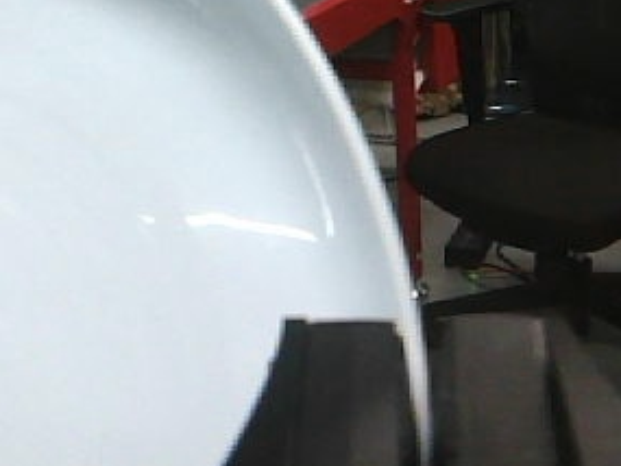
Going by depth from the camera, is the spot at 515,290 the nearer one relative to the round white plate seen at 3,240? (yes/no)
no
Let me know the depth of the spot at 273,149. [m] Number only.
0.158
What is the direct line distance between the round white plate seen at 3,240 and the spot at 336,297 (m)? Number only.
0.055
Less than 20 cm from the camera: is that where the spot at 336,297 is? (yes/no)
yes
